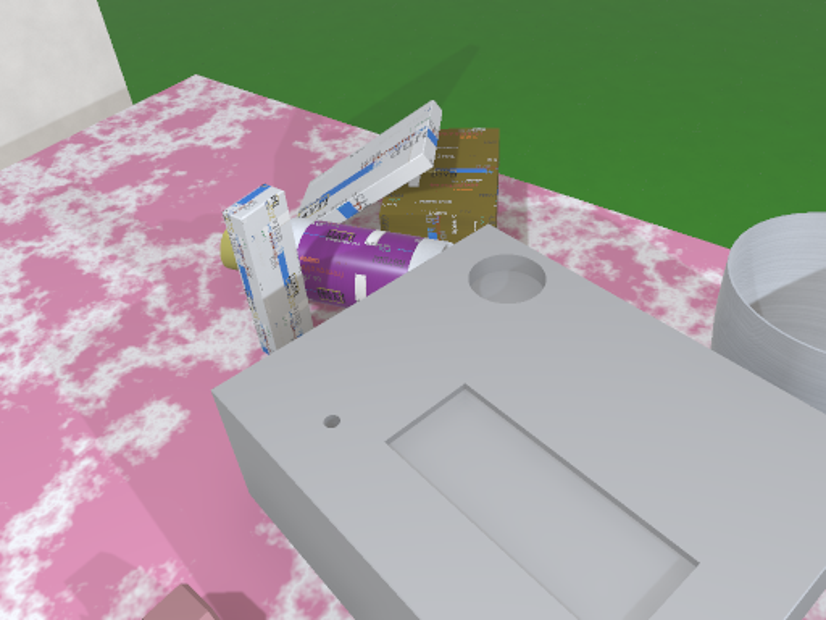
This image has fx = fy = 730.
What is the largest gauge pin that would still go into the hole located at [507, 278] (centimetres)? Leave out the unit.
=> 4
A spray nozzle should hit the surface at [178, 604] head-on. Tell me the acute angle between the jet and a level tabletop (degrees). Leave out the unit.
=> 90
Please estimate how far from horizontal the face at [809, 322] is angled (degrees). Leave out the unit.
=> 78
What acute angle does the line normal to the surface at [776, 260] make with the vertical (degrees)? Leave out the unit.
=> 87
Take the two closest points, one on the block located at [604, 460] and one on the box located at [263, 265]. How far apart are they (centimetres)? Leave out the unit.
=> 7
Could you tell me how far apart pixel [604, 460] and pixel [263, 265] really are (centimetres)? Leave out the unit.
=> 20
